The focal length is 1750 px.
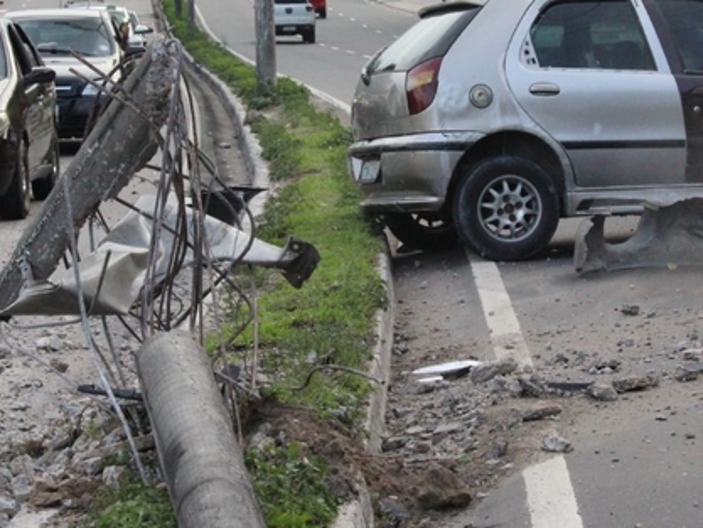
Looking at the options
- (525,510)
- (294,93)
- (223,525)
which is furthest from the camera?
(294,93)

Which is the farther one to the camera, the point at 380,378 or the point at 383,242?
the point at 383,242

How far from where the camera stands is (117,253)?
6204 millimetres

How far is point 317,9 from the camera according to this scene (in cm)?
7035

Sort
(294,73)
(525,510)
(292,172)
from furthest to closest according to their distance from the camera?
(294,73) > (292,172) > (525,510)

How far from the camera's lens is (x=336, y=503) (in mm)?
5638

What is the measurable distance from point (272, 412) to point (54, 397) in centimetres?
185

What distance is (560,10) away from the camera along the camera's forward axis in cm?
1091

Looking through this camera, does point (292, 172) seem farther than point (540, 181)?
Yes

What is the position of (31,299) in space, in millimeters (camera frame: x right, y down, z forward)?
(-1108, 122, 6111)

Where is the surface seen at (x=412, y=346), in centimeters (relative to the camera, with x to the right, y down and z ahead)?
(31, 42, 891)

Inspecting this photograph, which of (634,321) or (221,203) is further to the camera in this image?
(634,321)

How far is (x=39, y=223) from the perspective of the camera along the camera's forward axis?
624cm

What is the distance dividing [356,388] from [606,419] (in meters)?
1.03

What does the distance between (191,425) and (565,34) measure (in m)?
6.24

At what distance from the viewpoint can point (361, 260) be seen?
10.4 m

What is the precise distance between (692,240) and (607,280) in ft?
2.02

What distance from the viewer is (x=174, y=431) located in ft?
17.3

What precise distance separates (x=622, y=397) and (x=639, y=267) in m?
2.87

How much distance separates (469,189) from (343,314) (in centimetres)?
234

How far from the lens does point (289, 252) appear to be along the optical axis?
6.38m

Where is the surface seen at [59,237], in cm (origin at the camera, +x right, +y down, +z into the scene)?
(-102, -10, 619)

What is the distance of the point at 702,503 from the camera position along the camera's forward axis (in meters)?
5.76
